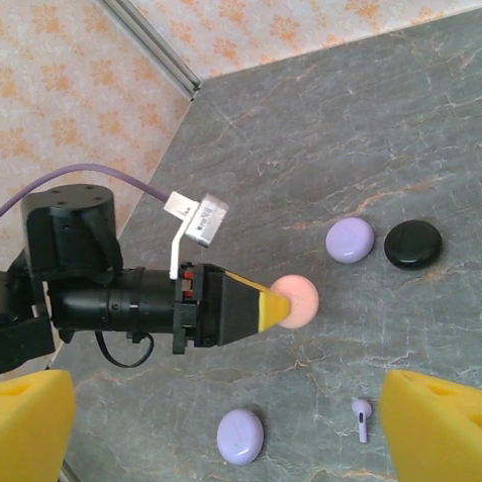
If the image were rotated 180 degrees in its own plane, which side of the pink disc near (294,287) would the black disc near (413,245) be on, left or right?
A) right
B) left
B) left

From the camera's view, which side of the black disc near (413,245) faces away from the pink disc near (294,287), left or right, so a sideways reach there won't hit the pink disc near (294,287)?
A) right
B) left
A) right

